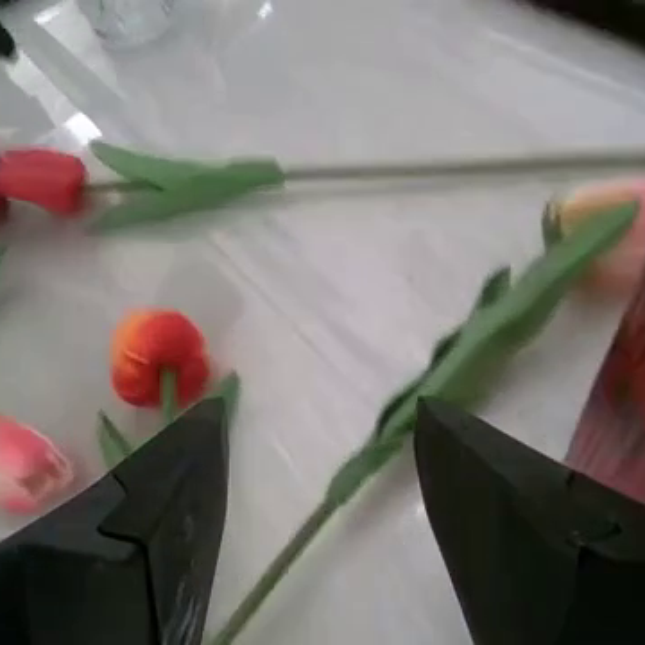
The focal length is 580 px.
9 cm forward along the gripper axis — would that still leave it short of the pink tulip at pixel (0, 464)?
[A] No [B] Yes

[A]

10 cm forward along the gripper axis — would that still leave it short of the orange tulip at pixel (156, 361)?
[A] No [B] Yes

[A]

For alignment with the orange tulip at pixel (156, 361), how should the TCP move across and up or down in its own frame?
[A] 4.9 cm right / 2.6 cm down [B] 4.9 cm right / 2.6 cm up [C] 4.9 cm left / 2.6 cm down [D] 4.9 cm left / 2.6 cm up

[C]

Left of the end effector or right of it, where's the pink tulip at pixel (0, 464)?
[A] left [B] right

[A]

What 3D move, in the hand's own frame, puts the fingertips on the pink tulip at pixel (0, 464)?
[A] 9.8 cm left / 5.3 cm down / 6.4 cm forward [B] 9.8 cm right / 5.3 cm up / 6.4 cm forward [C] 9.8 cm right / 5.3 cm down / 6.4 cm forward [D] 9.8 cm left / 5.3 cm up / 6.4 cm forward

[A]

